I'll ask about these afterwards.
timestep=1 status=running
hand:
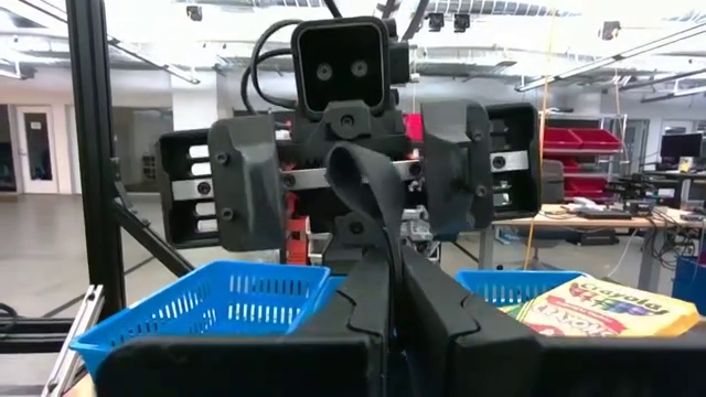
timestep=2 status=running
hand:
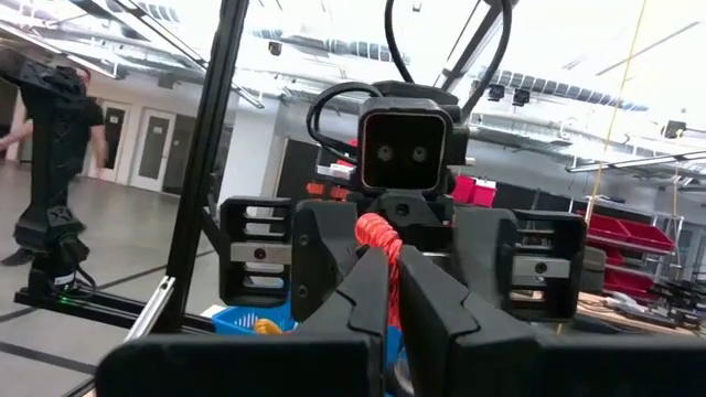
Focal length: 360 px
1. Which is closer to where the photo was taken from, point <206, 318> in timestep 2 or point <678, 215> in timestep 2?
Point <206, 318> in timestep 2.
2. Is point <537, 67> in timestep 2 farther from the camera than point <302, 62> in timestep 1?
Yes.
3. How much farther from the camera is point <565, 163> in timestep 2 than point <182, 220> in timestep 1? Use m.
4.270 m.
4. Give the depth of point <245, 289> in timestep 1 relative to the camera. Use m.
About 0.322 m.
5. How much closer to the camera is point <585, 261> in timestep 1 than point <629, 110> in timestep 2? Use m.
0.597 m.
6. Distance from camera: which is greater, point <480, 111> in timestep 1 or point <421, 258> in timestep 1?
Point <480, 111> in timestep 1.
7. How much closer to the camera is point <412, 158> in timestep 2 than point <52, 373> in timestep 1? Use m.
0.259 m.
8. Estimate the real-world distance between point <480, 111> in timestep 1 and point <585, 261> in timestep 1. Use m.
About 3.698 m.
